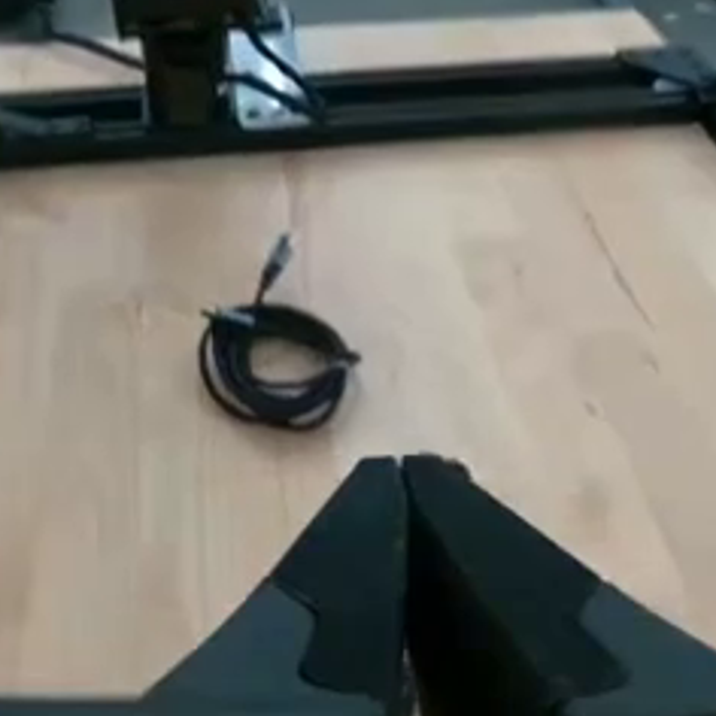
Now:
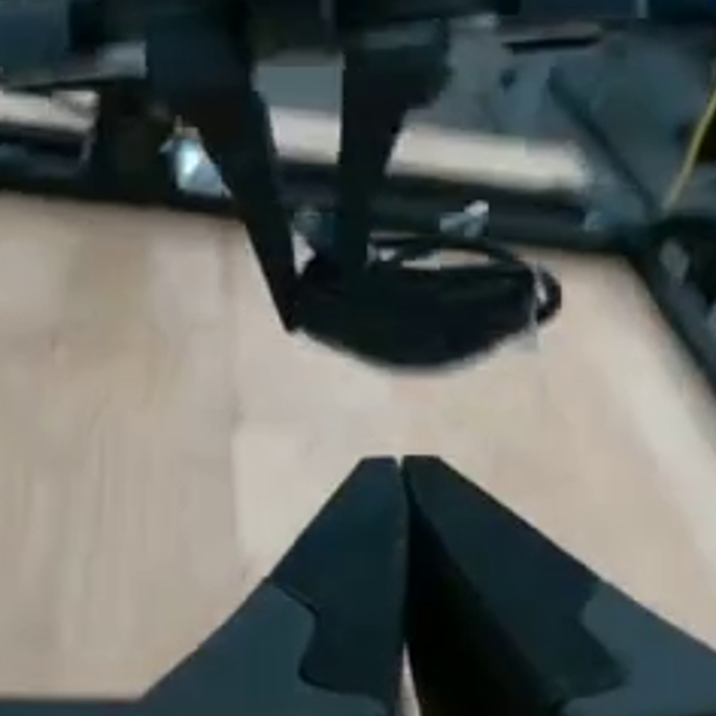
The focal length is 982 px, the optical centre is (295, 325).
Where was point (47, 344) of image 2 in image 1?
[135, 308]
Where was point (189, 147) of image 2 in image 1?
[243, 85]
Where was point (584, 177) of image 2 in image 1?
[651, 38]
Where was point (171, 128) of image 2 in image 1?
[221, 71]
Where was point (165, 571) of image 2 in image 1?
[270, 511]
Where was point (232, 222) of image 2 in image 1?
[295, 154]
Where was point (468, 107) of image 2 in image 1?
out of view
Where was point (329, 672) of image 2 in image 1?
on the gripper
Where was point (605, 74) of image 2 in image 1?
out of view
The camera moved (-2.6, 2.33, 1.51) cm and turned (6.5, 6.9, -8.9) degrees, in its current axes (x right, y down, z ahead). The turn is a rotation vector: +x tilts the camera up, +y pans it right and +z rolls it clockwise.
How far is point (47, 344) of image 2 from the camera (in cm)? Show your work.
Same point in image 1: (135, 308)
Lens distortion: small
With the camera's turn undone = (135, 308) rotated by (-6.5, -6.9, 8.9) degrees = (6, 386)
Disparity in y = 386 - 344 = 42 px
Pixels from centre = 386 - 325 = 61 px
Depth = (focal length · move down - pixels from centre · move ahead) / disparity = (982 · 2.33 - 61 · 1.51) / 42 = (2288.06 - 92.11) / 42 = 2195.95 / 42 = 52.3 cm
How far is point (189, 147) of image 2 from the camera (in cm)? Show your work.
Same point in image 1: (243, 85)
Lens distortion: small
With the camera's turn undone = (243, 85) rotated by (-6.5, -6.9, 8.9) degrees = (155, 184)
Disparity in y = 184 - 147 = 37 px
Pixels from centre = 184 - 325 = -141 px
Depth = (focal length · move down - pixels from centre · move ahead) / disparity = (982 · 2.33 - (-141) · 1.51) / 37 = (2288.06 - (-212.91)) / 37 = 2500.97 / 37 = 67.6 cm
